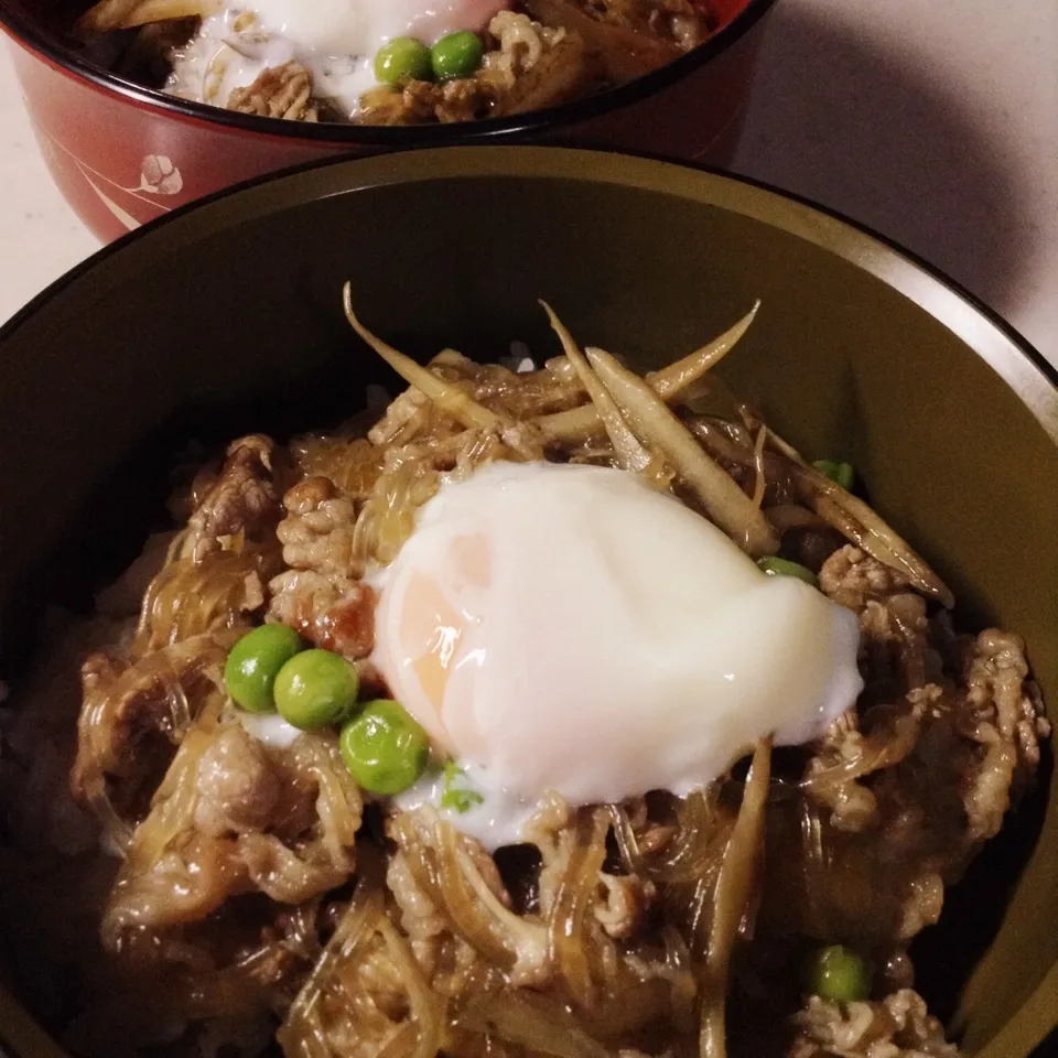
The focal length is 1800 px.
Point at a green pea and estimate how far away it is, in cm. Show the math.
Pixel: (384, 748)
Edge pixels: (367, 703), (400, 791)
Span in the image = √((400 - 367)² + (791 - 703)²) = 94 px
Physical span ≈ 1.1 cm
Distance from the camera = focal length × physical span / span in the image = 1800 × 1.1 / 94 = 21.1 cm
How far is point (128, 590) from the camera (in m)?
0.24
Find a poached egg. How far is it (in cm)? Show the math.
Pixel: (595, 641)
Edge pixels: (377, 618), (860, 678)
Span in the image = √((860 - 377)² + (678 - 618)²) = 487 px
Physical span ≈ 5.6 cm
Distance from the camera = focal length × physical span / span in the image = 1800 × 5.6 / 487 = 20.7 cm
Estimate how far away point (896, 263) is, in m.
0.23
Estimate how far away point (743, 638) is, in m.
0.20
